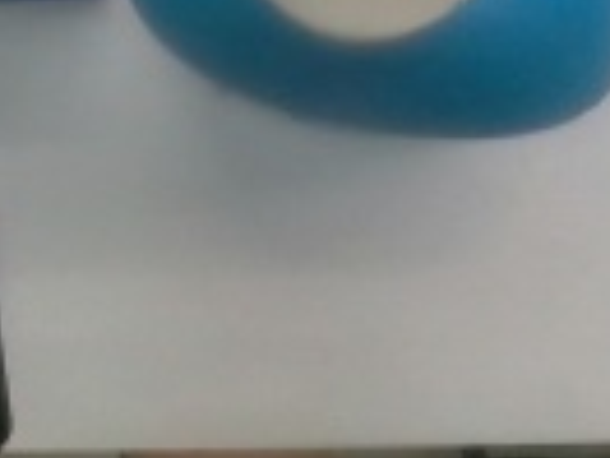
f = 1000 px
How far away from the viewer does point (459, 432) sit? Report lengths in metres.
Answer:
~0.325 m
Point (145, 270) is how far from the camera? Report lengths in metres.
Answer:
~0.314 m
how far is point (330, 423) from point (145, 270) in real life
Report lengths in metres.
Answer:
~0.076 m
Point (515, 191) — depth? Report lengths in metres.
Answer:
~0.316 m
Depth of point (136, 229) from the viewer? Report lengths in metres.
Answer:
~0.312 m
What's the distance to point (25, 113) from the camera position? Report lengths in metres.
Answer:
~0.306 m
What's the depth of point (182, 441) in this frame? Report lengths in metres.
Answer:
~0.321 m
